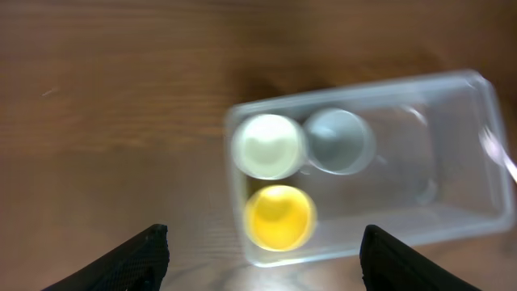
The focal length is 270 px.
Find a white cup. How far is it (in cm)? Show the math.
Position in the image: (268, 141)
Opposite edges: (232, 146), (305, 146)
Size in pixels = 305 - 232 = 73 px
Actual size ≈ 8.8 cm
Depth = focal length * actual size / size in pixels = 270 * 8.8 / 73 = 32.5 cm
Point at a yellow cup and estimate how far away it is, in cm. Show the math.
Position in the image: (280, 209)
Opposite edges: (244, 218), (315, 218)
Size in pixels = 315 - 244 = 71 px
Actual size ≈ 8.6 cm
Depth = focal length * actual size / size in pixels = 270 * 8.6 / 71 = 32.7 cm
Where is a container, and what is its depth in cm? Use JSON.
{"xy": [430, 191], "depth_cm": 40.7}
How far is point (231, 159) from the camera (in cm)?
39.5
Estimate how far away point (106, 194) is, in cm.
38.4
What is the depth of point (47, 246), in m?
0.377
